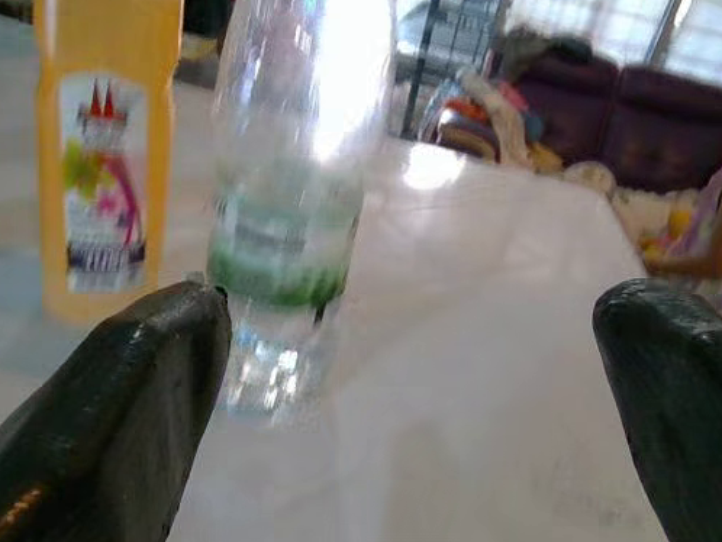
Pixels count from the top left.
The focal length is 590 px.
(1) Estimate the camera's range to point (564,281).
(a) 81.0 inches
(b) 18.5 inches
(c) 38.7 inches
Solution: b
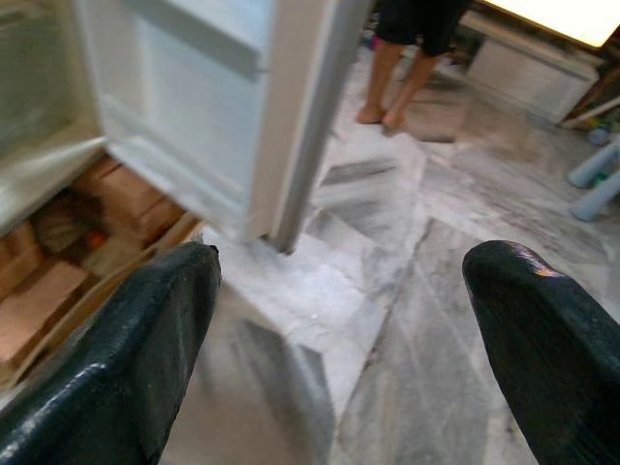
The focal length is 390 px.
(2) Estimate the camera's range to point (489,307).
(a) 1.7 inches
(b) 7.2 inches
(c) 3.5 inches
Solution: c
